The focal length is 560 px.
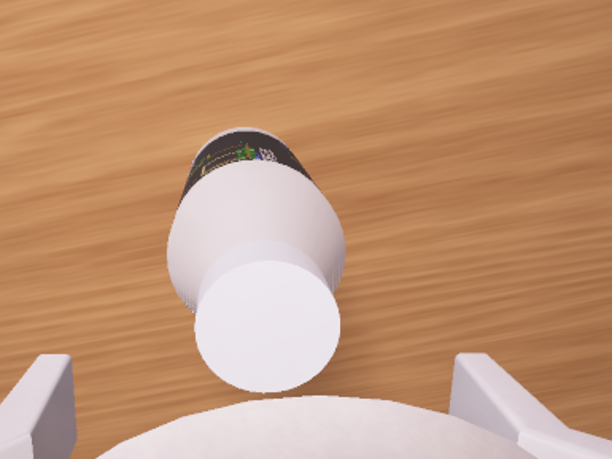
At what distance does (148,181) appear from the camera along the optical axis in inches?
9.71

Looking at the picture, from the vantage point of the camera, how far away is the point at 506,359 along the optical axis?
298 mm

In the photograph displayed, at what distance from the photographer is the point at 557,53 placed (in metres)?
0.257

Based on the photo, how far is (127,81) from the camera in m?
0.233

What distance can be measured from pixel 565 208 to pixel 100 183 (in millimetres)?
214

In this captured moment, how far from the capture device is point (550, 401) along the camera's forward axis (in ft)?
1.014

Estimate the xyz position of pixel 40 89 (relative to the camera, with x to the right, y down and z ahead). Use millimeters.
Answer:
(-115, -61, 228)

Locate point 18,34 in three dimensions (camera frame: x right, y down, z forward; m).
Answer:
(-0.122, -0.083, 0.221)

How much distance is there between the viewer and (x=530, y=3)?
0.816ft

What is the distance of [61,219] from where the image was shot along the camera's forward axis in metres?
0.246

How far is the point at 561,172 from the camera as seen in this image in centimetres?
27.3
